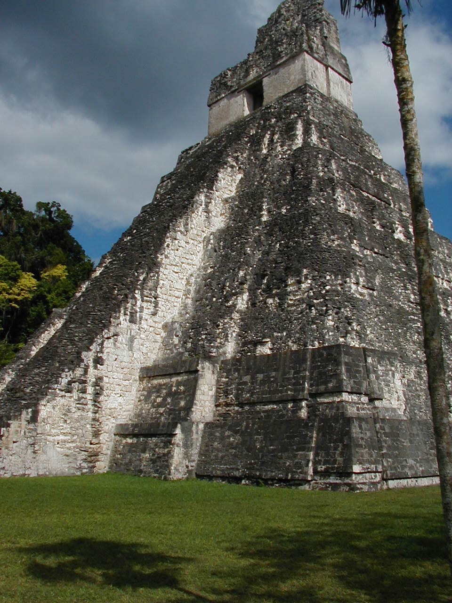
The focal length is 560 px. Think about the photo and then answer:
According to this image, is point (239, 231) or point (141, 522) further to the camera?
point (239, 231)

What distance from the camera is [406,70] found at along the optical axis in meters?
4.92

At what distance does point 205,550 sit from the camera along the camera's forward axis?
17.5ft

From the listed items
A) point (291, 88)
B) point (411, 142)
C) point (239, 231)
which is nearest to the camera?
point (411, 142)

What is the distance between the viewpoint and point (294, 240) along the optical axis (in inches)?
482

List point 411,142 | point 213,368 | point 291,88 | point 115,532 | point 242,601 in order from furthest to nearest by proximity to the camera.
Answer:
point 291,88, point 213,368, point 115,532, point 411,142, point 242,601

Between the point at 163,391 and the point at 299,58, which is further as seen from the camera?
the point at 299,58

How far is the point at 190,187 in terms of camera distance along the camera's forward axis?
15.2m

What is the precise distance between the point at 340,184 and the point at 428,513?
8833 millimetres

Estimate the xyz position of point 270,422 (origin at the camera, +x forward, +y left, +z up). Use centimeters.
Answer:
(999, -78, -215)

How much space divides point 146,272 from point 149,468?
458 centimetres

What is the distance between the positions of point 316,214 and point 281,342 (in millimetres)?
3212

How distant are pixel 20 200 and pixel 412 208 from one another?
3690 centimetres

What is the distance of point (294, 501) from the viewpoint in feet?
25.5

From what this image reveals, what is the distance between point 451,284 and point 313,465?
897 centimetres

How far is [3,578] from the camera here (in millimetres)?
4367

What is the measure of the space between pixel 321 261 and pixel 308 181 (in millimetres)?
2714

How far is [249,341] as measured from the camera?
37.9ft

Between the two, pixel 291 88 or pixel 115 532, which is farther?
pixel 291 88

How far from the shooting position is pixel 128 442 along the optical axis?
11.6 meters

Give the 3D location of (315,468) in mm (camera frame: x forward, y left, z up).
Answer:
(8953, -1429, -2667)

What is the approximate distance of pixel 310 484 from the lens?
29.1 ft

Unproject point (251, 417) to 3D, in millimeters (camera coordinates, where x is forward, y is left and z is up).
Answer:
(10398, -475, -2139)
